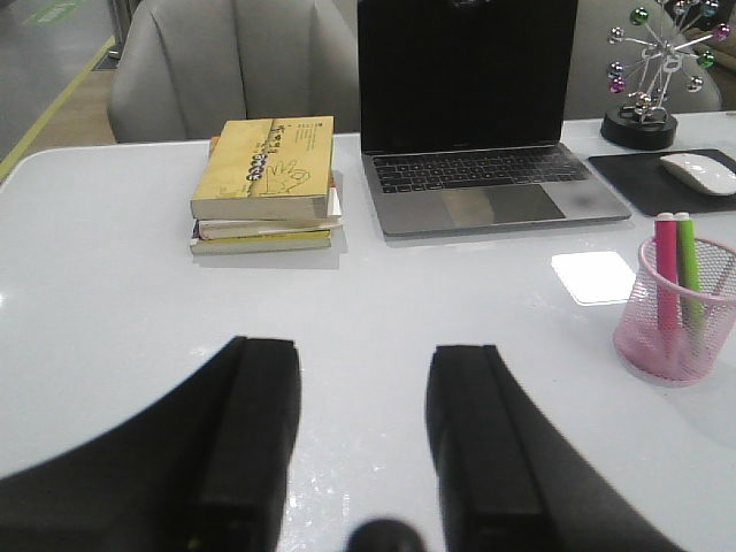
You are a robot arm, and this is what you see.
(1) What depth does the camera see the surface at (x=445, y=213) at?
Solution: 680 millimetres from the camera.
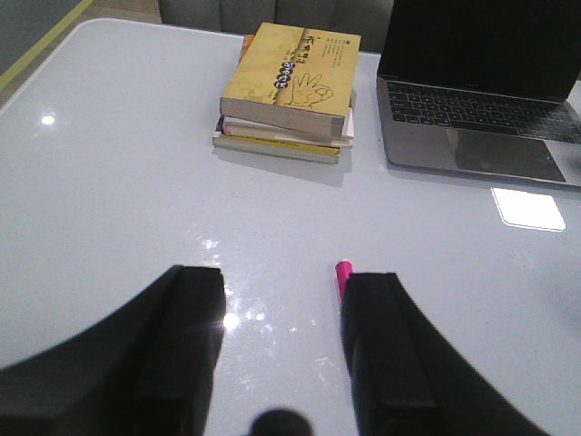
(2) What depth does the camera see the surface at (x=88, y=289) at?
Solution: 383 millimetres from the camera.
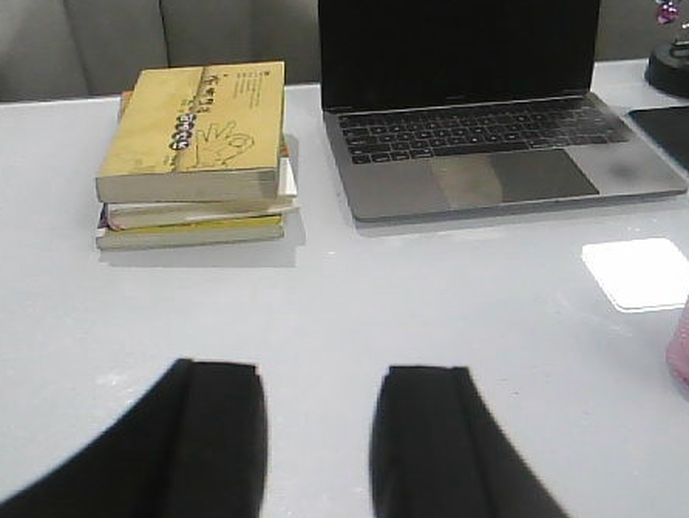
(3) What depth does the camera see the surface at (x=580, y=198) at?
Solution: 670 millimetres from the camera.
